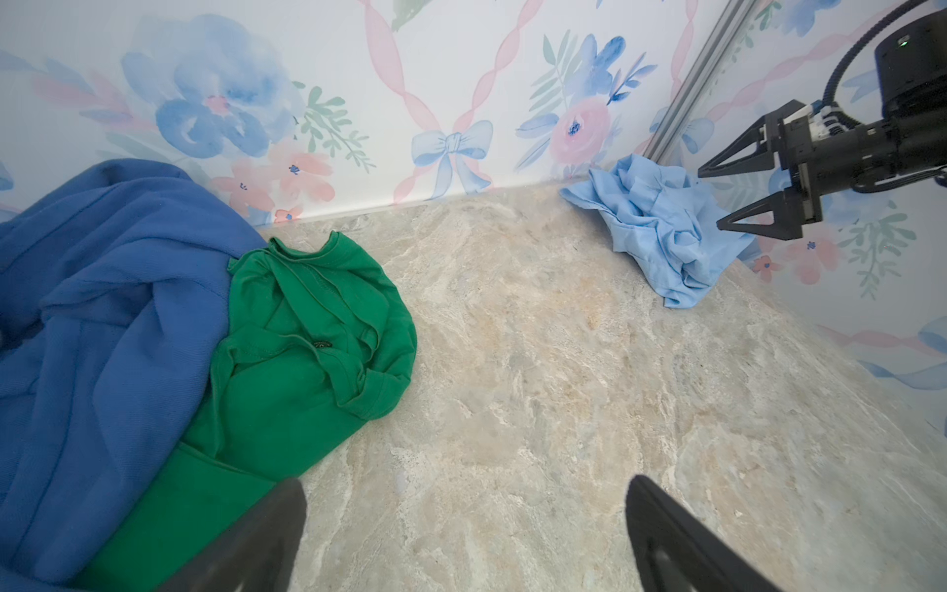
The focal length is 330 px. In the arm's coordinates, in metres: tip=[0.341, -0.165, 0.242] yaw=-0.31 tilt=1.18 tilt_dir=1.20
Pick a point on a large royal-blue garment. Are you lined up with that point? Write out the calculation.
Large royal-blue garment: pixel (102, 307)
Going straight down, the gripper lands at: (421, 568)
Error right in the picture: about -0.298 m
Error up in the picture: about 0.168 m
Picture right, in the arm's axes = (cos(yaw), sin(yaw)) = (cos(-0.31), sin(-0.31)) = (0.952, -0.305)
Picture up, in the arm's axes = (-sin(yaw), cos(yaw)) = (0.305, 0.952)
Move = error right * picture right + error up * picture up = -0.298 * (0.952, -0.305) + 0.168 * (0.305, 0.952) = (-0.232, 0.251) m
Goal = tip + move = (0.341, -0.165) + (-0.232, 0.251) = (0.109, 0.086) m
Length of the move = sqrt((-0.232)^2 + 0.251^2) = 0.342 m
Lined up (within 0.02 m)? 0.342 >= 0.02, so no
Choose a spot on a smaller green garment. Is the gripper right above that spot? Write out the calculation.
Smaller green garment: pixel (307, 333)
Going straight down, the gripper lands at: (421, 568)
Error right in the picture: about -0.129 m
Error up in the picture: about 0.171 m
Picture right, in the arm's axes = (cos(yaw), sin(yaw)) = (cos(-0.31), sin(-0.31)) = (0.952, -0.305)
Picture up, in the arm's axes = (-sin(yaw), cos(yaw)) = (0.305, 0.952)
Move = error right * picture right + error up * picture up = -0.129 * (0.952, -0.305) + 0.171 * (0.305, 0.952) = (-0.071, 0.202) m
Goal = tip + move = (0.341, -0.165) + (-0.071, 0.202) = (0.270, 0.037) m
Length of the move = sqrt((-0.071)^2 + 0.202^2) = 0.214 m
Lined up (within 0.02 m)? 0.214 >= 0.02, so no
